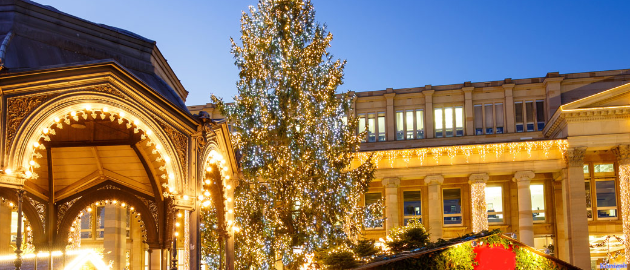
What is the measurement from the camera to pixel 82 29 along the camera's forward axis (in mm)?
14970

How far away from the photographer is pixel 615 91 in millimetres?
47313

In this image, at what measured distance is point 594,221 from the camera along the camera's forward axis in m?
53.7

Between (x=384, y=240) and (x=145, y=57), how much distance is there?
8135mm

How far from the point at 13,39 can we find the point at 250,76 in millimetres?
17988

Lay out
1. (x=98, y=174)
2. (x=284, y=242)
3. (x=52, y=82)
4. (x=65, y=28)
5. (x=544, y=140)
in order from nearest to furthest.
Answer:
(x=52, y=82) < (x=65, y=28) < (x=98, y=174) < (x=284, y=242) < (x=544, y=140)

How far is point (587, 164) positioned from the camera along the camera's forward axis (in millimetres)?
54616

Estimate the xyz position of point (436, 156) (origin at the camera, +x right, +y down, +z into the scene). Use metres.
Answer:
(7.94, 1.42, 50.19)

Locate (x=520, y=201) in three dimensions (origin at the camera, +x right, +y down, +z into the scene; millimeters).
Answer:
(13107, 4239, 48854)

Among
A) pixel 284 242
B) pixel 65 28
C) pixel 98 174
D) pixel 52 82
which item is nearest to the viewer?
pixel 52 82

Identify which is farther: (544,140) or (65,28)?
(544,140)

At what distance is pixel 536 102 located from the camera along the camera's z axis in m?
58.9

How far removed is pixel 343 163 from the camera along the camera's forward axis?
1243 inches

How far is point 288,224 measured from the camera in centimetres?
2959

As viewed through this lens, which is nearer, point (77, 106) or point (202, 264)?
point (77, 106)

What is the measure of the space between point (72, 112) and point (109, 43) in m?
3.08

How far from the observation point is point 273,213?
29.5 meters

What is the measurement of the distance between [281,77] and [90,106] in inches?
733

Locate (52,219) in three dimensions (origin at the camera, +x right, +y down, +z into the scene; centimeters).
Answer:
(-655, 211, 1860)

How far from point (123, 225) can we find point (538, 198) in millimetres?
29823

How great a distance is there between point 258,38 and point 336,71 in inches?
140

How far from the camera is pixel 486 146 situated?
49223 millimetres

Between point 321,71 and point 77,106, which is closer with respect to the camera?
point 77,106
